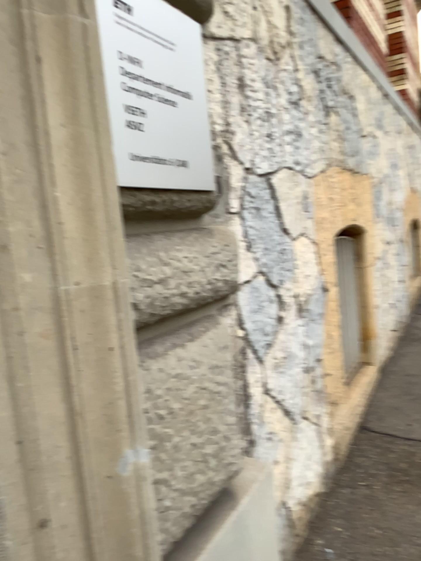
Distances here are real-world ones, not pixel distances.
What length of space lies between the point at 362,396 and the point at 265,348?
1627 millimetres

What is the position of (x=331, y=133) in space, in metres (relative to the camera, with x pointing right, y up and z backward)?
(0.67, 0.77, -2.54)

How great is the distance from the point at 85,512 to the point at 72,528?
0.03 meters

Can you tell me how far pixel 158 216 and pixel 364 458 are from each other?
2.03 m

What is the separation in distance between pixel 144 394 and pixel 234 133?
0.92 m

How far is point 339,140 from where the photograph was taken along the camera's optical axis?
2.69 metres

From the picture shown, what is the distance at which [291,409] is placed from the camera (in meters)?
1.90

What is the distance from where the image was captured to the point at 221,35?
145 cm

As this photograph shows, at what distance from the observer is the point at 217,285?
1204 millimetres

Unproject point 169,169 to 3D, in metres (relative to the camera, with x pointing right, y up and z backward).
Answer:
(-0.09, 0.23, -1.02)

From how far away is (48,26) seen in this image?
0.68 meters

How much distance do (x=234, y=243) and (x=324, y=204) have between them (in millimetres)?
1230

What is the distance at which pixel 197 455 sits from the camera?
1.09 metres

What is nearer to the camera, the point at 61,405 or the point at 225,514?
the point at 61,405

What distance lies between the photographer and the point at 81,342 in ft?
2.36

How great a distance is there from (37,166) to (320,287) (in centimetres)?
183

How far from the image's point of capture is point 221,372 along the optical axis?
1.20m

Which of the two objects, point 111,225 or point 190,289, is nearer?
point 111,225

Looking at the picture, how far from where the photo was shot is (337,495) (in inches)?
86.1

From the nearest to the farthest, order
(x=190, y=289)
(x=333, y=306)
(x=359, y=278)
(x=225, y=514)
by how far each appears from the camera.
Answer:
(x=190, y=289), (x=225, y=514), (x=333, y=306), (x=359, y=278)

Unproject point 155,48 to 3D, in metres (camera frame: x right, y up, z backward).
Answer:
(-0.11, 0.48, -0.98)

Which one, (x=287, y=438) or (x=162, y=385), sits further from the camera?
(x=287, y=438)

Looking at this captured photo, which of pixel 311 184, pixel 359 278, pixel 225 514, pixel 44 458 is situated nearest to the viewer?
pixel 44 458
